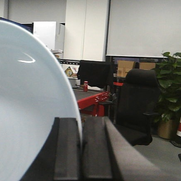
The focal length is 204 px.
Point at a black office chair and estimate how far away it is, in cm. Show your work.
Position in the image: (135, 102)
Edges: (117, 103), (153, 109)
Span in the image = √((153 − 117)² + (109 − 103)²) = 36 px
Actual span ≈ 40.2 cm
Depth = focal length × actual span ÷ span in the image = 204 × 40.2 ÷ 36 = 227.8 cm
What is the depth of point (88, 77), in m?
2.609
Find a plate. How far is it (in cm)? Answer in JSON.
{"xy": [1, 107], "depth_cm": 16.8}
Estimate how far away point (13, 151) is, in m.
0.159
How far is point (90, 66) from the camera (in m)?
2.535
